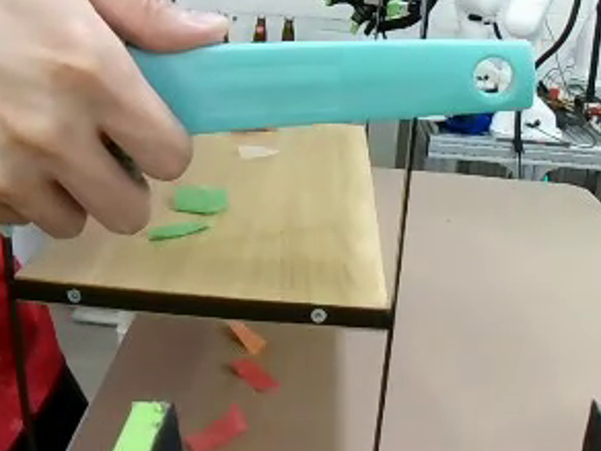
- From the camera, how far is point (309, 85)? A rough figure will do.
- 25 cm
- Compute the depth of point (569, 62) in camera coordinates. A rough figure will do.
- 301 cm
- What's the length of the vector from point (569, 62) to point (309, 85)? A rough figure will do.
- 305 cm
